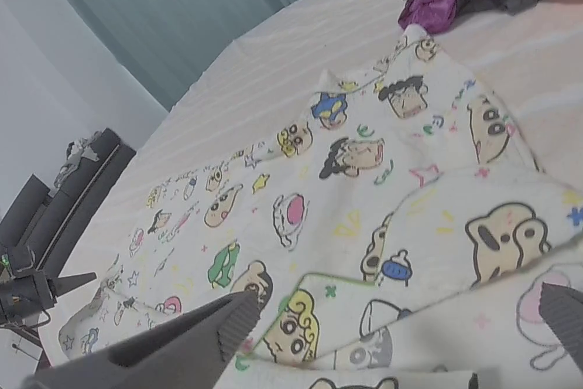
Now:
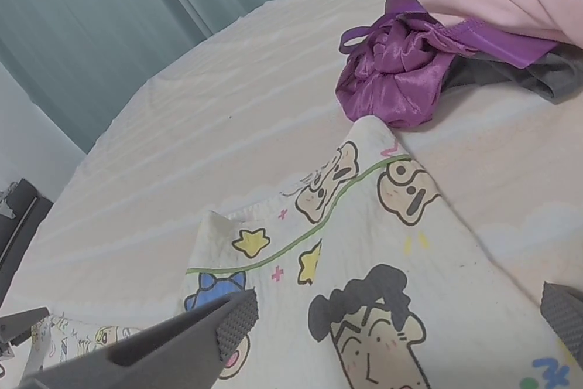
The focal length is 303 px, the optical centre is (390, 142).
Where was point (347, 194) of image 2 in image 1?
[401, 54]
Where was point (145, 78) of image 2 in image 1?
[226, 40]
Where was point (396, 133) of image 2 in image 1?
[429, 33]
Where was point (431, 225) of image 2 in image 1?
[437, 60]
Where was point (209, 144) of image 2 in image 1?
[311, 59]
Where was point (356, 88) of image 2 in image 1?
[409, 16]
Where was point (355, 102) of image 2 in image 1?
[407, 21]
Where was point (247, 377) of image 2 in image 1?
[344, 128]
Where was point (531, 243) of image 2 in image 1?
[481, 65]
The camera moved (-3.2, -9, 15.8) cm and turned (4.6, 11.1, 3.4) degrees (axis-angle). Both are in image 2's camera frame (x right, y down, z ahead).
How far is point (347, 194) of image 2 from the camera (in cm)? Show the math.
Match in image 1: (401, 54)
Lens distortion: small
Without the rotation = (401, 54) rotated by (-4.6, -11.1, -3.4) degrees = (338, 80)
Parallax in y = 80 - 194 = -114 px
Pixels from centre = 80 - 142 = -62 px
Depth = (focal length * move down - pixels from centre * move ahead) / parallax = (303 * (-9) - (-62) * 15.8) / (-114) = (-2727 - (-979.6)) / (-114) = -1747.4 / (-114) = 15.3 cm
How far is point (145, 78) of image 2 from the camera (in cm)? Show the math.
Match in image 1: (226, 40)
Lens distortion: too large to triangulate
Depth ≈ 134.5 cm
